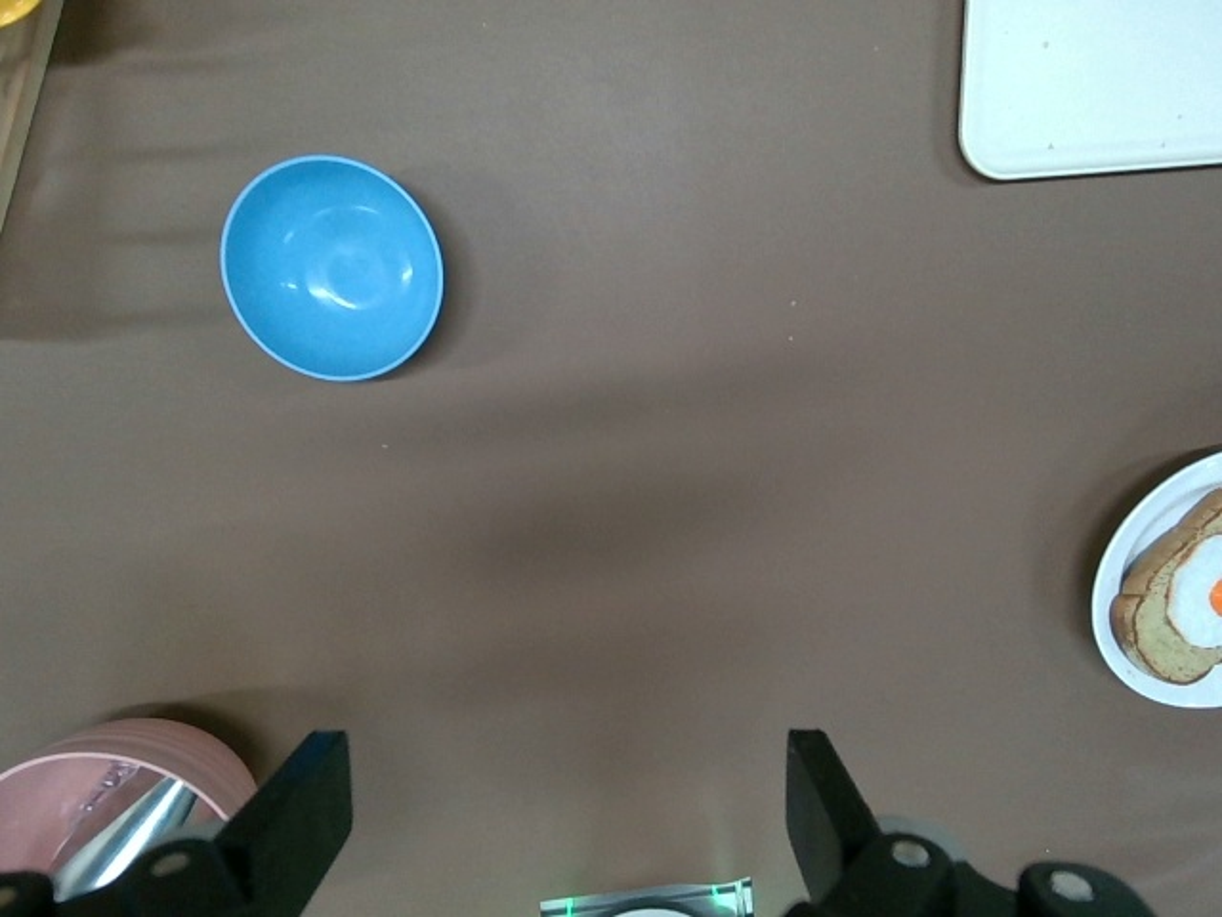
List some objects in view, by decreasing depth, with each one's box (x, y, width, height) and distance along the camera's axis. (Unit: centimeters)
1. white plate: [1092, 453, 130, 256]; 57.2 cm
2. pink cup: [0, 718, 256, 155]; 57.1 cm
3. bread slice: [1109, 489, 113, 195]; 56.8 cm
4. silver metal utensil: [53, 778, 144, 124]; 55.2 cm
5. blue bowl: [220, 155, 223, 225]; 49.4 cm
6. white tray: [959, 0, 263, 180]; 48.9 cm

